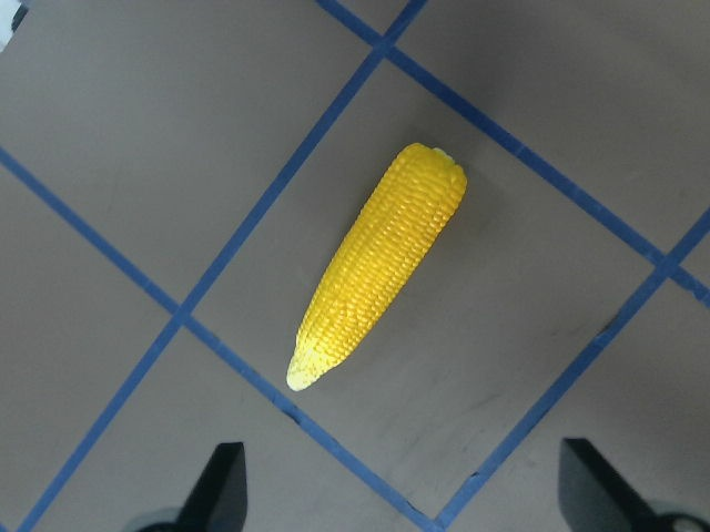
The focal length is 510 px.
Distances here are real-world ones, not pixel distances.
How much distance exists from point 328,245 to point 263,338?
3.28 inches

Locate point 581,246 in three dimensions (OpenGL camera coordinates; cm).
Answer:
(14.6, 1.2, -33.9)

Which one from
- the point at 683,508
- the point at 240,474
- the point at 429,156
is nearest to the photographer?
the point at 240,474

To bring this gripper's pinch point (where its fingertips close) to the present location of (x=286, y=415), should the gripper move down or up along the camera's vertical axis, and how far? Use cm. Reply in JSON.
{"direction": "down", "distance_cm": 5.1}

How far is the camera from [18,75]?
0.390 meters

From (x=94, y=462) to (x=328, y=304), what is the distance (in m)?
0.238

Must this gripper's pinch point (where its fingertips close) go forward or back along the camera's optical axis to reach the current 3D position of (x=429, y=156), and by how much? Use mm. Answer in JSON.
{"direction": "forward", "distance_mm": 148}

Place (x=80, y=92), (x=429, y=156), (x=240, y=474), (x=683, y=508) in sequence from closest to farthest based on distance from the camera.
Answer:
1. (x=240, y=474)
2. (x=429, y=156)
3. (x=683, y=508)
4. (x=80, y=92)

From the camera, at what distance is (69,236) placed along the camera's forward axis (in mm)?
390

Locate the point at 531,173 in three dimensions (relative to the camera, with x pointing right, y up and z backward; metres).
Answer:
(0.114, 0.061, -0.341)

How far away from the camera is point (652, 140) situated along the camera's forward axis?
329 mm

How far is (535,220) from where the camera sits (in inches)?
13.46

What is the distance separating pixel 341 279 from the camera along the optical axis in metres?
0.320

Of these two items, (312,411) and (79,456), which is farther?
(79,456)

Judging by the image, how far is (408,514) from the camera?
0.364 meters

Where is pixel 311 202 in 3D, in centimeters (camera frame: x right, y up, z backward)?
(-3.4, 4.4, -36.3)

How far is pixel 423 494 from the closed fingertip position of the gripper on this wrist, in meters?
0.229

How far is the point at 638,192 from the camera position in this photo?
332 mm

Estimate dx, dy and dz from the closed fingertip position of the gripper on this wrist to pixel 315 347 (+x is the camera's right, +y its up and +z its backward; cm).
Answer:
(-4.0, 0.6, -16.8)

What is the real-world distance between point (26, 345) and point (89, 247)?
0.095m

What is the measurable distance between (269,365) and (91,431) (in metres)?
0.153

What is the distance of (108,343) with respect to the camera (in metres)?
0.390

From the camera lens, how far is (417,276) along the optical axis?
35.5 cm

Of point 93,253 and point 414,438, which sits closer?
point 414,438

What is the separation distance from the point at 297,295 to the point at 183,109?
6.26 inches

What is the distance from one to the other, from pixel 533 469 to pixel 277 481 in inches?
7.14
